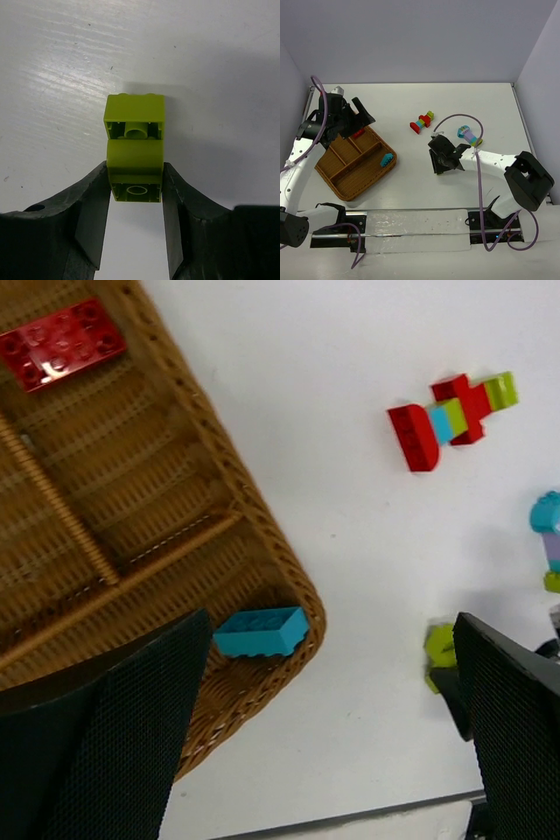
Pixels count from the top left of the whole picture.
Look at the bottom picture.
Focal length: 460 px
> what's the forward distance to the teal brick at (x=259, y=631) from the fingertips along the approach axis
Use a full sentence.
The forward distance from the fingertips along the gripper's pointing direction to the teal brick at (x=259, y=631) is 8.5 centimeters.
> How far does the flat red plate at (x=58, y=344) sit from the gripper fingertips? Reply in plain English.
Distance from the fingertips to the flat red plate at (x=58, y=344): 24.9 centimeters.
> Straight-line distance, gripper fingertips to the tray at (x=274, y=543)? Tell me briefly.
Distance from the fingertips to the tray at (x=274, y=543): 17.8 centimeters.
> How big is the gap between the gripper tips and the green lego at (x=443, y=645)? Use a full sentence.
The Euclidean distance from the gripper fingertips to the green lego at (x=443, y=645) is 35.0 centimeters.
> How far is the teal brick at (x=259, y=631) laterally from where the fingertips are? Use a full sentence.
Relative to the jaws, the side-to-side position of the teal brick at (x=259, y=631) is 5.8 centimeters to the left.
